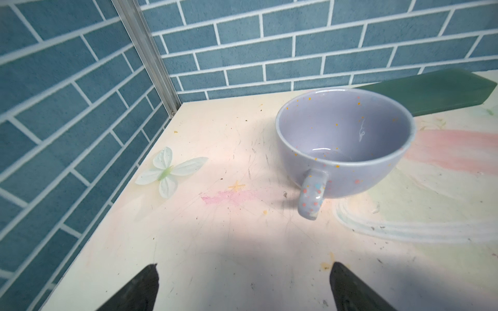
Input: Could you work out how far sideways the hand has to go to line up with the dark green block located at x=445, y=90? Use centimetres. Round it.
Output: right: 30 centimeters
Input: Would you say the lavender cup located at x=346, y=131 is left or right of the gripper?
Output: right
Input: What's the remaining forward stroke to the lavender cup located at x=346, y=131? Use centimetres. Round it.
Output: about 15 centimeters
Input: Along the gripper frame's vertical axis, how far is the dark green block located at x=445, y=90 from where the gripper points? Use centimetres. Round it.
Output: up: 7 centimeters
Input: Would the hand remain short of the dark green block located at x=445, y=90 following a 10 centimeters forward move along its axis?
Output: yep
